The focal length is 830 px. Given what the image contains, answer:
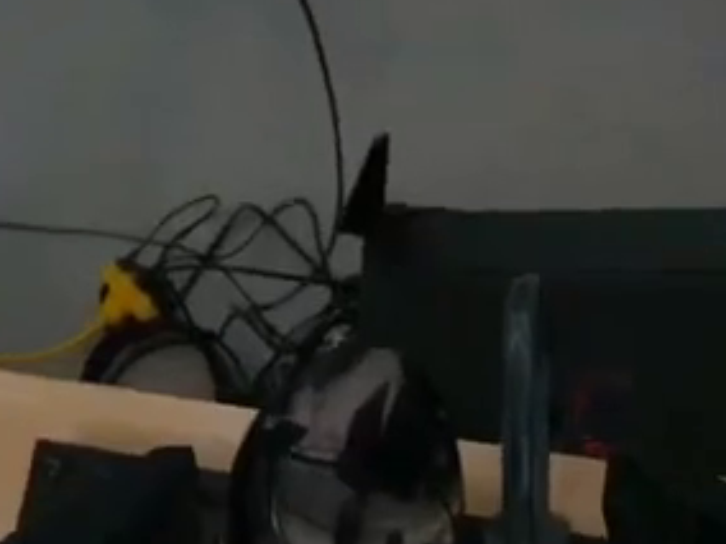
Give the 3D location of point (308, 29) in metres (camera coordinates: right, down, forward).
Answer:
(-0.084, -0.363, 1.279)

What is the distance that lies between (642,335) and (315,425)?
0.513 meters

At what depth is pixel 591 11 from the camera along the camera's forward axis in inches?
45.90

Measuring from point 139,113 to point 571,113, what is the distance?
66.0 centimetres

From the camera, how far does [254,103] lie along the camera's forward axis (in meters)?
1.268

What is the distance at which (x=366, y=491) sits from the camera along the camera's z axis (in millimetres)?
116

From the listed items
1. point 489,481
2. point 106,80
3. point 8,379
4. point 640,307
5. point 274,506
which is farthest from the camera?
point 106,80

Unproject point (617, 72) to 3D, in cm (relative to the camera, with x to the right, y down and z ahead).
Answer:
(33.6, -26.2, 113.2)

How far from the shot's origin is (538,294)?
0.214 m

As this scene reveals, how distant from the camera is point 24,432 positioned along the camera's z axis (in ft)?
0.994

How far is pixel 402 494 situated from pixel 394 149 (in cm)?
109.9

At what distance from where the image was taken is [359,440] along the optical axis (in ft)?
0.390

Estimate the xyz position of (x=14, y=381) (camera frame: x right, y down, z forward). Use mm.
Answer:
(-134, 42, 310)

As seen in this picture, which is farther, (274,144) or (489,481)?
(274,144)

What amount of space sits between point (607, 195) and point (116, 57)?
2.648ft

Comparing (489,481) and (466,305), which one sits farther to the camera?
(466,305)

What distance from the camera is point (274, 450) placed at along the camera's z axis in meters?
0.119

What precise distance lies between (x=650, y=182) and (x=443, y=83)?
32.0 cm

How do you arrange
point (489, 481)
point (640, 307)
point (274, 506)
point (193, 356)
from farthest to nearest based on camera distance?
point (193, 356) → point (640, 307) → point (489, 481) → point (274, 506)

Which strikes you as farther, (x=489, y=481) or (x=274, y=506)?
(x=489, y=481)

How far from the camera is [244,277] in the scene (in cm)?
119.3

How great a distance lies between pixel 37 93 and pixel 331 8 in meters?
0.516

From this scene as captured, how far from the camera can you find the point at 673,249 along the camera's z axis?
24.07 inches
